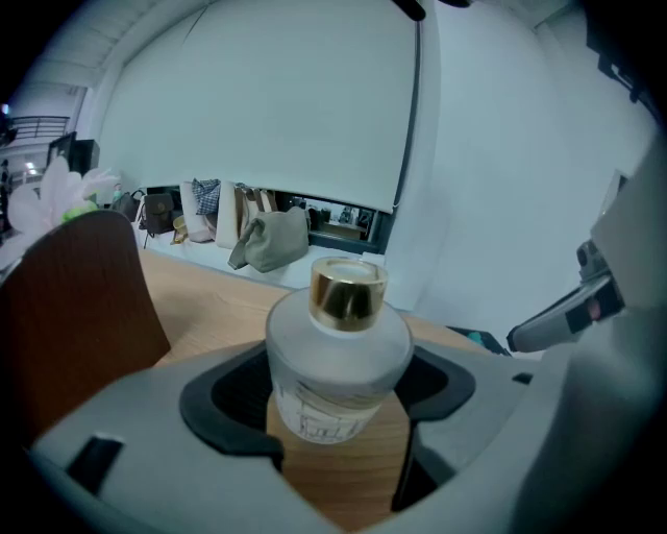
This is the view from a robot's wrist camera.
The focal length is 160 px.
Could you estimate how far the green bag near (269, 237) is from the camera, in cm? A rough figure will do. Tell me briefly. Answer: The camera sees the green bag near (269, 237) at a depth of 41 cm.
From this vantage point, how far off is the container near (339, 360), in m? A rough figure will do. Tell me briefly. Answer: From the viewpoint of this photo, the container near (339, 360) is 0.07 m away.
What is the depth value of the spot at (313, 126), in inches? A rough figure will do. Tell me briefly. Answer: The spot at (313, 126) is at a depth of 21 in.
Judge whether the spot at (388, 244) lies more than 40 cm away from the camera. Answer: Yes.
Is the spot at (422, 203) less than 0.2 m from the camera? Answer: No.
